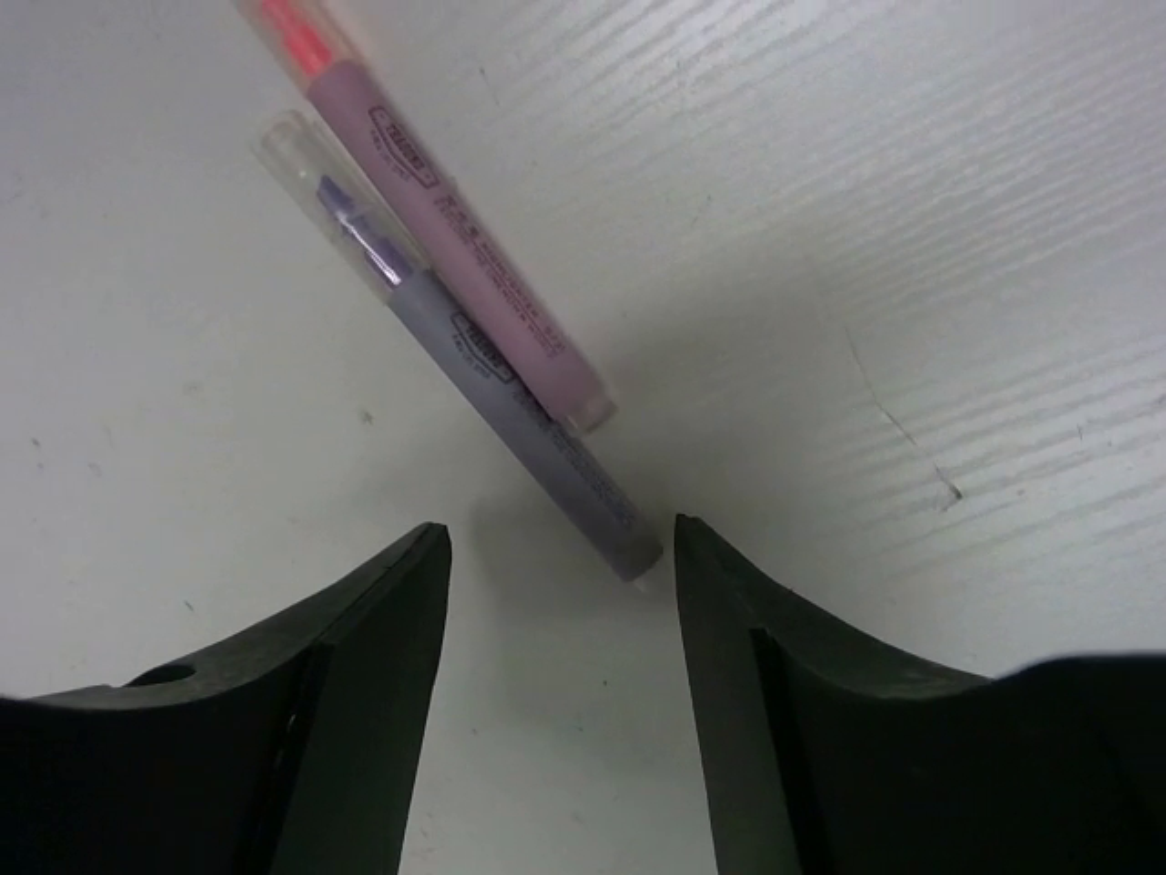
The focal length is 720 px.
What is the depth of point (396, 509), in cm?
17.1
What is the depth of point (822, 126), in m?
0.122
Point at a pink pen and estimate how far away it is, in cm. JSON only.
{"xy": [297, 28], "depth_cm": 13.1}
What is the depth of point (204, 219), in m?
0.156
